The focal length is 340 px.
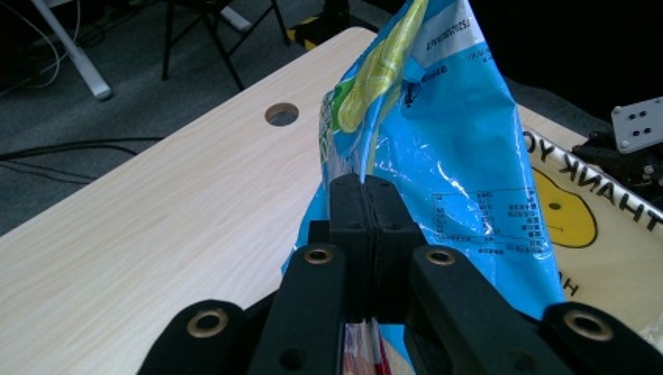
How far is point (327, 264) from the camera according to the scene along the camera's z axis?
6.9 centimetres

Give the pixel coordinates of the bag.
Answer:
(460, 171)

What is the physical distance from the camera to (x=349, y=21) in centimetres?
168.2

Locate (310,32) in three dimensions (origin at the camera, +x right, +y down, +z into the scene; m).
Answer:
(-0.105, -0.770, 1.672)

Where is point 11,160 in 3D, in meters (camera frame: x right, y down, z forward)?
(-1.266, -0.110, 1.333)

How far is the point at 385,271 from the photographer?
0.08 metres

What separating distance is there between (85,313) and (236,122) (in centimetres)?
28.9

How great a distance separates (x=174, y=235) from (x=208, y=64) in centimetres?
145.0

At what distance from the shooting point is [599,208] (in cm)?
24.6

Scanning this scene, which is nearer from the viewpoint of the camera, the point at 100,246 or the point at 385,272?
the point at 385,272

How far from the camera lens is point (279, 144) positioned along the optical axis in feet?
1.51

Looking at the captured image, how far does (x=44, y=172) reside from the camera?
129.3cm

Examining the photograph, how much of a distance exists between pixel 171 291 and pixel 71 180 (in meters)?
1.24

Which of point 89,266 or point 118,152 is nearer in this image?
point 89,266

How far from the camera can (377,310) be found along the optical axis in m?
0.08

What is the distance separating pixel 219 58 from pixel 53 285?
59.29 inches

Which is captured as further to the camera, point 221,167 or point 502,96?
point 221,167

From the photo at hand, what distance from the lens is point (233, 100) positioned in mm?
516
